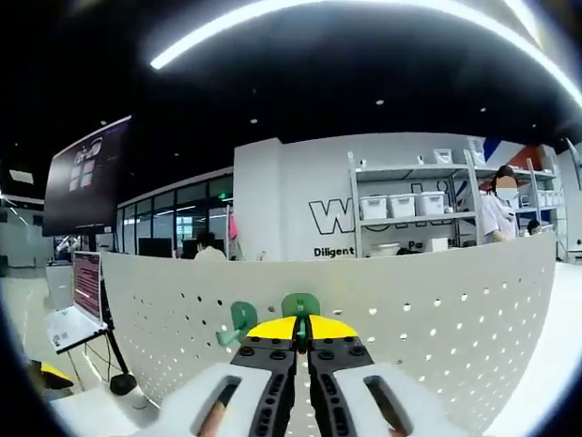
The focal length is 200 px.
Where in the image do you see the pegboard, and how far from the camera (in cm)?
(437,312), 10.6 cm

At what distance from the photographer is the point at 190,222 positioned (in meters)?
3.862

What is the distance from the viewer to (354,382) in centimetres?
4.9

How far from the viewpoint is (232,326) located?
15.4 centimetres

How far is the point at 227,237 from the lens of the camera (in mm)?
2609

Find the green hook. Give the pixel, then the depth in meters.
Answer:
(299, 304), 0.117 meters

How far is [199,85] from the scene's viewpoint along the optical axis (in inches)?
65.94

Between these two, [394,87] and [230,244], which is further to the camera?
[230,244]

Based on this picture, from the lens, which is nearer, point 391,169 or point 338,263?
point 338,263

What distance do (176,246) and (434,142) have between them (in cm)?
533.2

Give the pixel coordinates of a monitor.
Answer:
(86,282)

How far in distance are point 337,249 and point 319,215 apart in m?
0.519

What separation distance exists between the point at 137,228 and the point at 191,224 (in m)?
2.395

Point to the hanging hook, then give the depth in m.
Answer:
(241, 319), 0.151 m

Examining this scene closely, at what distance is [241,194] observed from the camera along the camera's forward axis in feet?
9.246

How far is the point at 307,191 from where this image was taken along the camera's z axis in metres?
2.786

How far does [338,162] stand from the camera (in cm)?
270.0

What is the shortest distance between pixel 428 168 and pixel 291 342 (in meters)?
2.447

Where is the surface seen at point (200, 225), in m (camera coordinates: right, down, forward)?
(-1.851, 0.125, 3.772)

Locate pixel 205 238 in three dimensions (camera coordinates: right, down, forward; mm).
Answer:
(-1006, 225, 2170)
